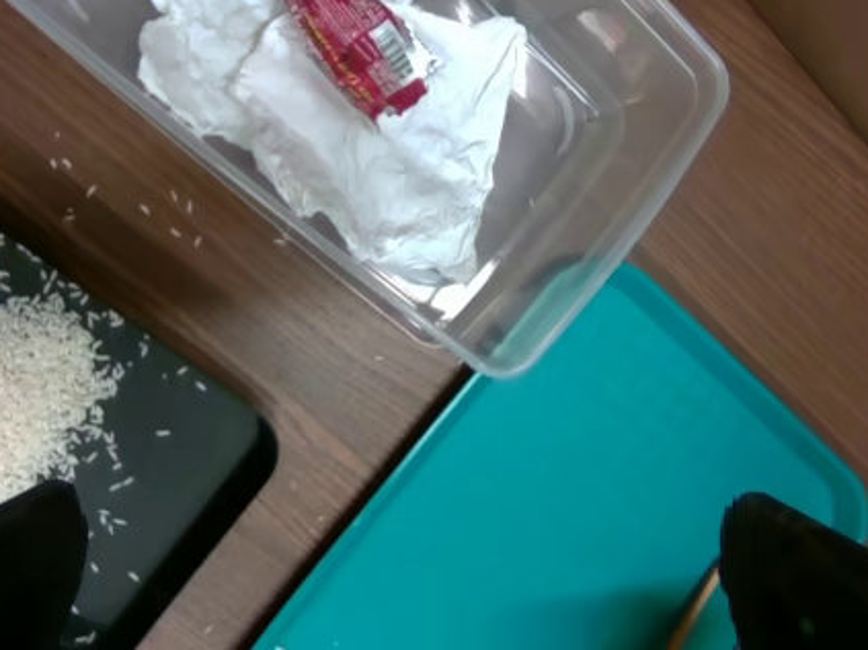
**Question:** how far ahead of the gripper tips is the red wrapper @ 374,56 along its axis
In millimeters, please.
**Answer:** 288 millimeters

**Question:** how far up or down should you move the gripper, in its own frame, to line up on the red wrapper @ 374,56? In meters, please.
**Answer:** Up 0.026 meters

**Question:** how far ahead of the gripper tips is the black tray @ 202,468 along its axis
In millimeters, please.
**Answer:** 219 millimeters

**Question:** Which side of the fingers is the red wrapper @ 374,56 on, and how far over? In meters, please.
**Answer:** Left 0.017 meters

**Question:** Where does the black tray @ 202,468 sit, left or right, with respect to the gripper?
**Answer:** Left

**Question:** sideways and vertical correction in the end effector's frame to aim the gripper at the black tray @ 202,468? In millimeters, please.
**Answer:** Left 115 millimeters / down 187 millimeters

